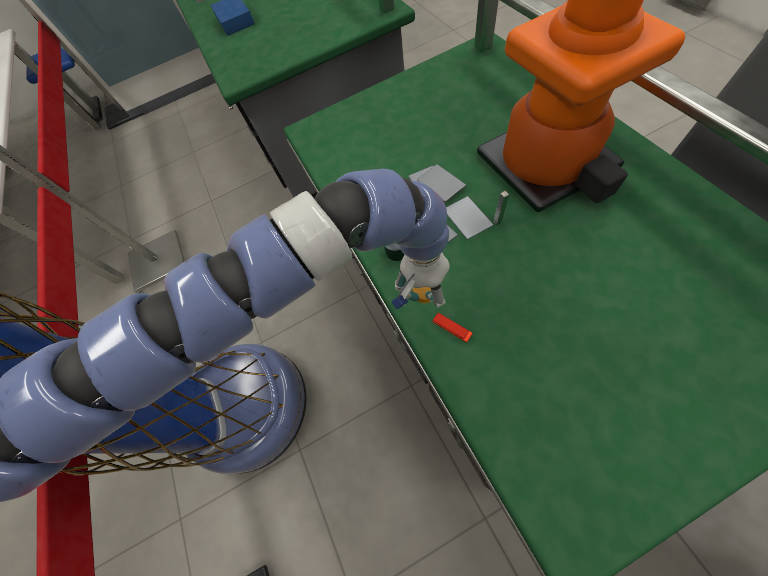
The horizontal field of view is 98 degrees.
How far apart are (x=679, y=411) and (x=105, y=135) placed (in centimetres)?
407.7

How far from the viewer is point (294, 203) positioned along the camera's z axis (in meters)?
0.357

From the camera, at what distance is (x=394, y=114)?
4.012 ft

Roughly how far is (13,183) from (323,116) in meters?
3.246

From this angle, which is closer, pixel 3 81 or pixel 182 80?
pixel 3 81

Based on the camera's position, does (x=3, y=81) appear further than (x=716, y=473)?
Yes

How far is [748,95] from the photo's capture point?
922mm

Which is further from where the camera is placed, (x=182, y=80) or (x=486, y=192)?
(x=182, y=80)

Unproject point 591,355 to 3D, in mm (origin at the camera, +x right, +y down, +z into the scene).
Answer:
(476, 155, 766)

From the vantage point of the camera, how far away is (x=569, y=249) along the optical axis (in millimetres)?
890

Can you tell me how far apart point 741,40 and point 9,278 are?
17.541 feet

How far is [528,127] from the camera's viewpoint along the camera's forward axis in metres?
0.867

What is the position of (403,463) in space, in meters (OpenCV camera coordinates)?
(0.086, 0.777, 1.479)

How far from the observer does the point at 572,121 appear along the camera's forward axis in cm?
81.0

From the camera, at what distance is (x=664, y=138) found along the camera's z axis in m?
2.052

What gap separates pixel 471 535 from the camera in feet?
4.376

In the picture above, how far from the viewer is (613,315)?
0.799 meters

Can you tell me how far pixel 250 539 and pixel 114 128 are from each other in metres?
3.408

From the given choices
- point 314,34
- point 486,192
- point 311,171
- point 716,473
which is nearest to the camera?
point 716,473

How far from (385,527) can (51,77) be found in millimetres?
3171

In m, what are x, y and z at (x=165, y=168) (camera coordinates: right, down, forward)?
(-1.698, -0.929, 2.598)

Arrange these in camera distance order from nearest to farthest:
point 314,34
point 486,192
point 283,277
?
point 283,277, point 486,192, point 314,34

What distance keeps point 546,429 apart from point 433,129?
3.209 ft
